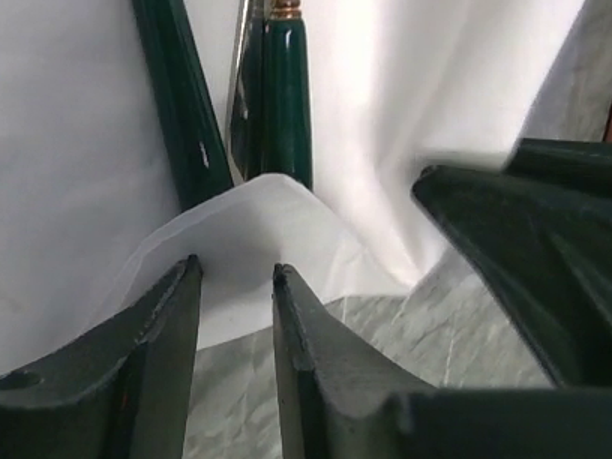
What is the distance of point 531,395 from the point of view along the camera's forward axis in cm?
3.5

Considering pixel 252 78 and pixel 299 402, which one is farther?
pixel 252 78

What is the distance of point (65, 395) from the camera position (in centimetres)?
6.6

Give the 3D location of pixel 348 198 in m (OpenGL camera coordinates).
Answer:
(0.013, 0.010, -0.181)

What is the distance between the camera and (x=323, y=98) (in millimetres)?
168

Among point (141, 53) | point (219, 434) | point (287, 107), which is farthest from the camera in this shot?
point (219, 434)

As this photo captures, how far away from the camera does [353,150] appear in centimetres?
17.8

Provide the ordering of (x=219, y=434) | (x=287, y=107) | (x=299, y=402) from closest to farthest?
1. (x=299, y=402)
2. (x=287, y=107)
3. (x=219, y=434)

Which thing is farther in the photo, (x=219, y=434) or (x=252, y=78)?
(x=219, y=434)

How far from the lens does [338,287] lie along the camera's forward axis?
0.620 feet

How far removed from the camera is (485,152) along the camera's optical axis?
16.7cm

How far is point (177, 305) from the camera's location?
11.4cm

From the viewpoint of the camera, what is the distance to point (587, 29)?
26.9cm

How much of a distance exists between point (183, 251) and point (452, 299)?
148 mm

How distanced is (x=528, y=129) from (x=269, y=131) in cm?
15.2

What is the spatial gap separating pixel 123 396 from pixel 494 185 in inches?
4.45

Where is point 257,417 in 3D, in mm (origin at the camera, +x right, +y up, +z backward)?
(-17, -63, -197)

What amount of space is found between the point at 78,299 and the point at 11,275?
1.8 centimetres

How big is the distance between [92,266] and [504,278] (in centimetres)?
11.0

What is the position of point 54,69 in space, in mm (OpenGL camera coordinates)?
(-53, 34, -119)

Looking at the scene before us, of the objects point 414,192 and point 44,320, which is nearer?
point 44,320

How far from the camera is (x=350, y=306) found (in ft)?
0.698

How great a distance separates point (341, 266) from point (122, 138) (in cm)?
7.9
